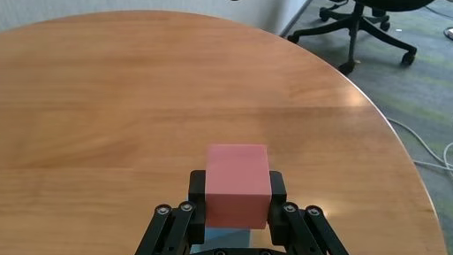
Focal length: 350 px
(1) Does the width of the pink block at pixel (238, 183) exceed 10 mm? Answer in JSON.
Solution: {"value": true}
(2) What depth does the camera see the pink block at pixel (238, 183) at in millimetres? Answer in JSON.
Solution: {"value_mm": 156}
